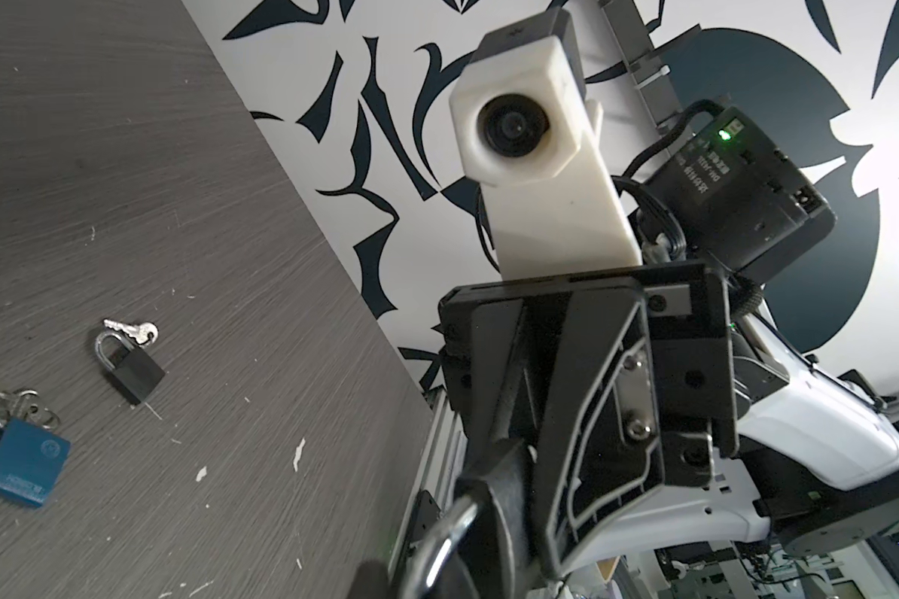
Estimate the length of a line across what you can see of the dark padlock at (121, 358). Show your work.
Actual span: about 5.3 cm
Opposite edges: (98, 335), (152, 391)
Span in pixels = sqrt((152 - 98)^2 + (391 - 335)^2) = 78 px
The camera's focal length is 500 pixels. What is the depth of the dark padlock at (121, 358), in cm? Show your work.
Depth = focal length * actual span / span in pixels = 500 * 5.3 / 78 = 34.0 cm
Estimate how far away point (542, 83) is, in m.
0.135
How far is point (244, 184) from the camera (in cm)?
59.2
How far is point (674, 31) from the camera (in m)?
0.590
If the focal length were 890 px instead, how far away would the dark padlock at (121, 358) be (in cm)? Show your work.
Depth = focal length * actual span / span in pixels = 890 * 5.3 / 78 = 60.5 cm
